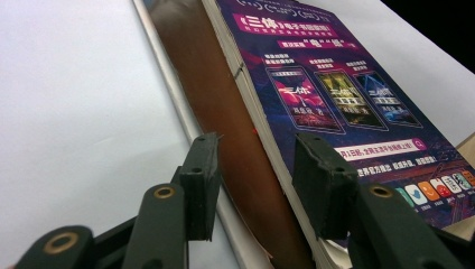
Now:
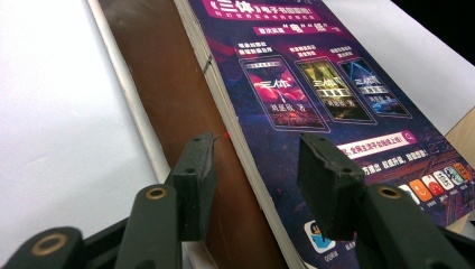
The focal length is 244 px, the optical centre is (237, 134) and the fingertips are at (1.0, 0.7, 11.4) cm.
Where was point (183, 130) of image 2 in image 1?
[219, 124]
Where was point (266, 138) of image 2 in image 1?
[289, 135]
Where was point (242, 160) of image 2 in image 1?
[268, 152]
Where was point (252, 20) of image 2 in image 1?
[276, 35]
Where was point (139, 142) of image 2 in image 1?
[182, 132]
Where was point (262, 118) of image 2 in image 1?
[286, 118]
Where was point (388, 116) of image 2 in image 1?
[399, 124]
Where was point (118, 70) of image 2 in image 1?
[165, 72]
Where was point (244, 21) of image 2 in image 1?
[270, 36]
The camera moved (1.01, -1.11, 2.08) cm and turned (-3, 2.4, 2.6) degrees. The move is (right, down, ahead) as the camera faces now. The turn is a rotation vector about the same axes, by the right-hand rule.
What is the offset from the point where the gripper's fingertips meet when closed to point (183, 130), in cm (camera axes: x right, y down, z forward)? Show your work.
Match in image 1: (219, 124)
Lens distortion: small
With the camera's turn undone = (219, 124) rotated by (3, -2.4, -2.6) degrees = (208, 112)
Shift in x = 208 - 183 = 25 px
Pixels from centre = 208 - 237 = -29 px
Depth = (focal length · move right - pixels from centre · move ahead) / shift = (244 · 1.01 - (-29) · 2.08) / 25 = (246.44 - (-60.32)) / 25 = 306.76 / 25 = 12.3 cm
Right of the camera = (x - centre x) · depth / focal length = (183 - 237) · 12.3 / 244 = -2.7 cm
Down from the camera = (y - centre y) · depth / focal length = (130 - 134) · 12.3 / 244 = -0.2 cm
Offset = (right, down, depth) - fingertips = (-2.7, -0.2, 12.3) - (1.0, 0.7, 11.4) = (-3.7, -0.9, 0.9) cm
Between the fingers? maybe
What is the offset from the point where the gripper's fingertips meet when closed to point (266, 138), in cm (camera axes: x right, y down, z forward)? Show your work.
Match in image 1: (289, 135)
Lens distortion: small
With the camera's turn undone = (289, 135) rotated by (3, -2.4, -2.6) degrees = (278, 120)
Shift in y = 120 - 138 = -18 px
Pixels from centre = 120 - 134 = -14 px
Depth = (focal length · move down - pixels from centre · move ahead) / shift = (244 · (-1.11) - (-14) · 2.08) / (-18) = (-270.84 - (-29.12)) / (-18) = -241.72 / (-18) = 13.4 cm
Right of the camera = (x - centre x) · depth / focal length = (266 - 237) · 13.4 / 244 = 1.6 cm
Down from the camera = (y - centre y) · depth / focal length = (138 - 134) · 13.4 / 244 = 0.2 cm
Offset = (right, down, depth) - fingertips = (1.6, 0.2, 13.4) - (1.0, 0.7, 11.4) = (0.6, -0.5, 2.0) cm
Between the fingers? no
